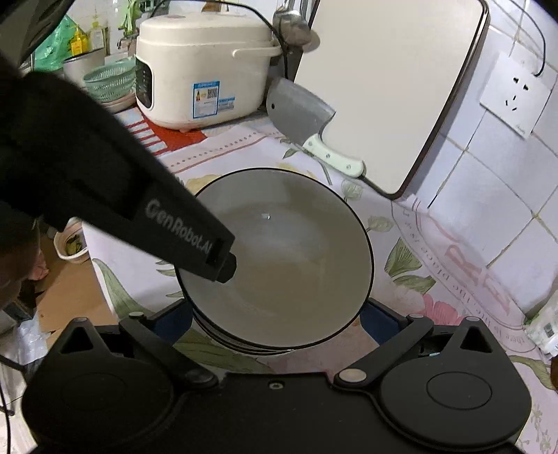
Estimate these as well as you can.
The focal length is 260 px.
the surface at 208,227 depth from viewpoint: 7 centimeters
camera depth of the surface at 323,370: 21 centimeters
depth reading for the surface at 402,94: 29 centimeters
